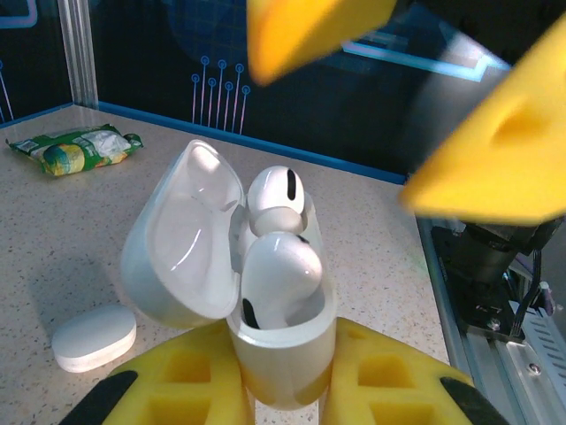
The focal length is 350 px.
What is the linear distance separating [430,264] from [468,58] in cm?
38.7

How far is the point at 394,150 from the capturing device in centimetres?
70.4

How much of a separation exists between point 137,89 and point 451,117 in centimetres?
65.4

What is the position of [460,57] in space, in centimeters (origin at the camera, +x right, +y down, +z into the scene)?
(31.1, -27.2, 59.8)

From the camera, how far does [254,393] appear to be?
0.221 ft

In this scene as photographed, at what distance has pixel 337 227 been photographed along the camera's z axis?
1.621ft

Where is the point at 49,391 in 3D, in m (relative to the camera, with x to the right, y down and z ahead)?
(-0.168, 0.130, 0.246)

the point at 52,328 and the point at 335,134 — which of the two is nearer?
the point at 52,328

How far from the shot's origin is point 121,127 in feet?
2.167

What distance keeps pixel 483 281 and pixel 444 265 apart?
0.161 ft

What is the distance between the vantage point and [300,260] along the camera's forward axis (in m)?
0.063

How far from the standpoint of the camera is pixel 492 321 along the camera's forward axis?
1.208 feet

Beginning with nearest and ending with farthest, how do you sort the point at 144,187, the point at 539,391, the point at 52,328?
the point at 52,328
the point at 539,391
the point at 144,187

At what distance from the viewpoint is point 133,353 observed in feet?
0.921

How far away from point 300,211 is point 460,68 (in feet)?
2.165

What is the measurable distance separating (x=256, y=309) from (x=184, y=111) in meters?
0.763

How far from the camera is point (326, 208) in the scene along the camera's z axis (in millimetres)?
535

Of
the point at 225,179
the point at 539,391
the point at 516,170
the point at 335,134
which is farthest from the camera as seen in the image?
the point at 335,134

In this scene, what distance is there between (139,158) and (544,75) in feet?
1.941

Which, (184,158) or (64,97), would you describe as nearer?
(184,158)

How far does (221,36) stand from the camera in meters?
0.662

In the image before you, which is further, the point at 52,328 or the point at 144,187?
the point at 144,187

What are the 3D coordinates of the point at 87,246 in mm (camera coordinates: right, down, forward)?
(-215, 38, 375)
